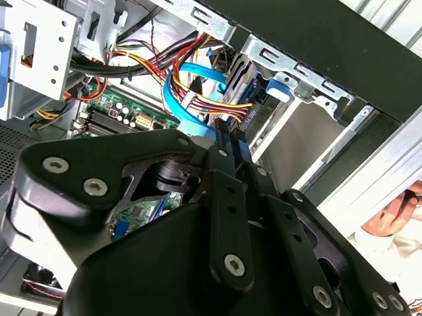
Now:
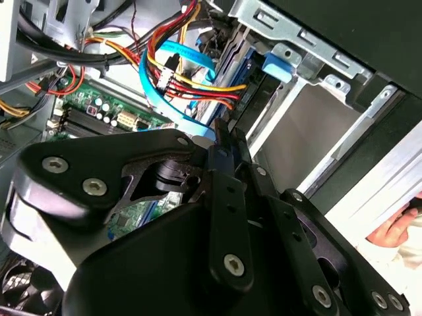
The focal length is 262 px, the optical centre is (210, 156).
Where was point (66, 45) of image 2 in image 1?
[93, 58]
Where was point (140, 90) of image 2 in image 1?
[156, 95]
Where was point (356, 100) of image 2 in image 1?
[341, 116]
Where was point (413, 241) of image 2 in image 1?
[407, 231]
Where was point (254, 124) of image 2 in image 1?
[259, 131]
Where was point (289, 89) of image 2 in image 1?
[287, 106]
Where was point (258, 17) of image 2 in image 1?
[263, 54]
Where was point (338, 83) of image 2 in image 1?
[327, 102]
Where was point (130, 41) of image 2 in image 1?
[151, 54]
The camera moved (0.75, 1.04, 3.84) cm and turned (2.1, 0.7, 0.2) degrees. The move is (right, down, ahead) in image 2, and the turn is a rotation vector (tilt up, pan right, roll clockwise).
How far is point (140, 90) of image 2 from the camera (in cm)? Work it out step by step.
Same point in image 1: (156, 95)
Lens distortion: small
Corrected for the turn = (156, 95) rotated by (-2.1, -0.7, -0.2) degrees = (153, 105)
Shift in y = 105 - 90 = 15 px
Pixels from centre = 105 - 156 = -51 px
Depth = (focal length * move down - pixels from centre * move ahead) / shift = (262 * 1.04 - (-51) * 3.84) / 15 = (272.48 - (-195.84)) / 15 = 468.32 / 15 = 31.2 cm
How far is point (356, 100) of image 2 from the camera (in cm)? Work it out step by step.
Same point in image 1: (341, 116)
Lens distortion: small
Corrected for the turn = (341, 116) rotated by (-2.1, -0.7, -0.2) degrees = (336, 126)
Shift in y = 126 - 100 = 26 px
Pixels from centre = 126 - 156 = -30 px
Depth = (focal length * move down - pixels from centre * move ahead) / shift = (262 * 1.04 - (-30) * 3.84) / 26 = (272.48 - (-115.2)) / 26 = 387.68 / 26 = 14.9 cm
